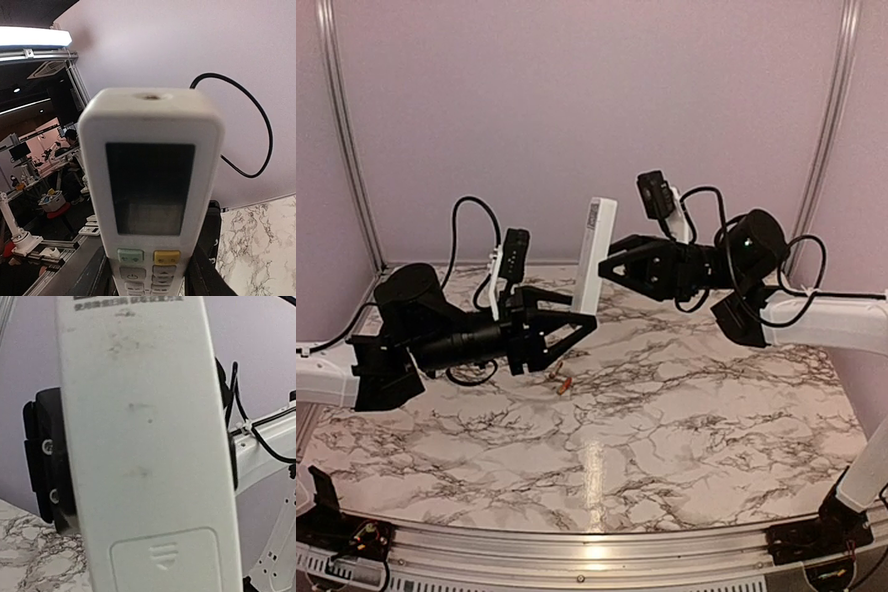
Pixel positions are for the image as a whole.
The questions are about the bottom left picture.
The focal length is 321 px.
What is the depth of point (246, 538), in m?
0.721
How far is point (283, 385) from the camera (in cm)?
61.9
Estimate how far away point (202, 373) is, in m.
0.064
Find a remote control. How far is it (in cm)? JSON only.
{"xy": [154, 485], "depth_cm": 6.4}
